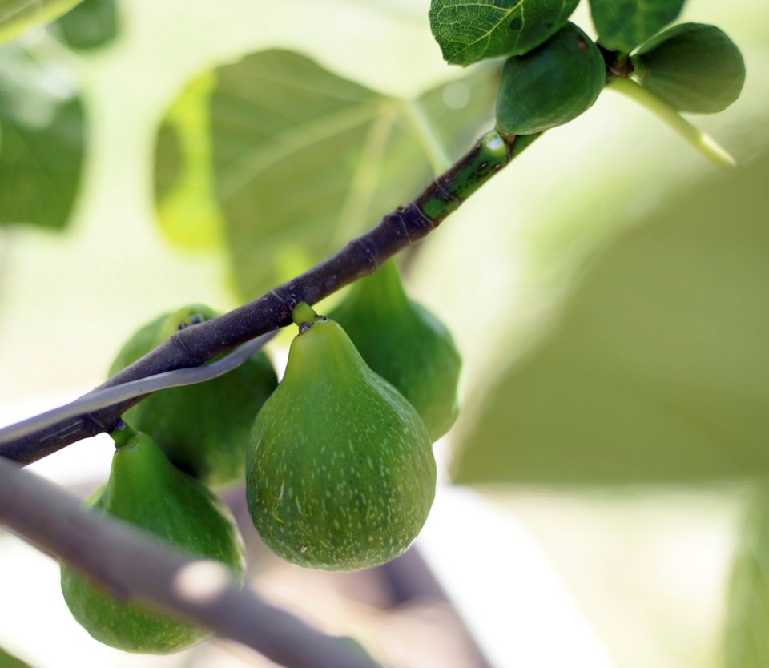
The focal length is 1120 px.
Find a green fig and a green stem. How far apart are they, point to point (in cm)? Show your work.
Green fig: pixel (337, 458), depth ~ 25.3 cm
Green stem: pixel (676, 122), depth ~ 27.9 cm
Difference in the image plane ~ 11.6 cm
Depth difference = 27.9 - 25.3 = 2.6 cm
Total distance = sqrt(difference in the image plane**2 + depth difference**2) = sqrt(11.6**2 + 2.6**2) = 11.9 cm
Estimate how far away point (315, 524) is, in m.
0.25
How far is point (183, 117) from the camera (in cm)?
41.7
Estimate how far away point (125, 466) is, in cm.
26.3
